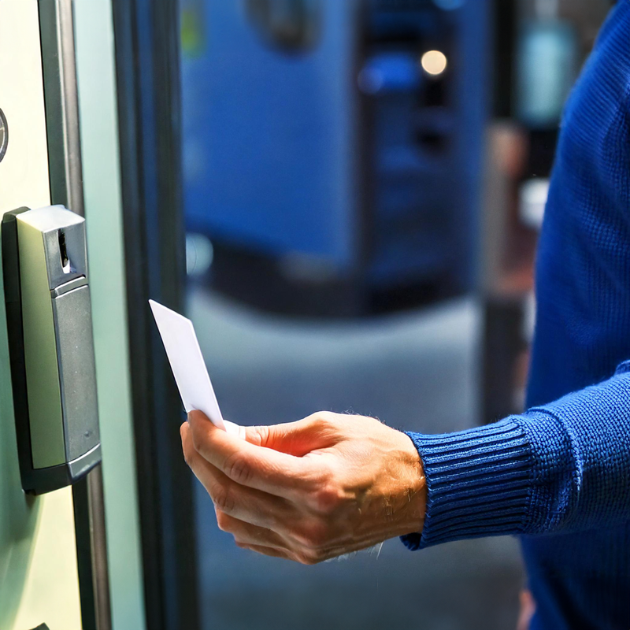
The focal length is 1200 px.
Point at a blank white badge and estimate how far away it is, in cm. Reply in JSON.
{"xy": [188, 365], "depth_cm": 67.9}
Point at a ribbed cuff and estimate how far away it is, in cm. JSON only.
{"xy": [474, 483], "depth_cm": 74.2}
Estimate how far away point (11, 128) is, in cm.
74.5
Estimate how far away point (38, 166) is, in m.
0.77
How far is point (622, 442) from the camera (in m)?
0.75
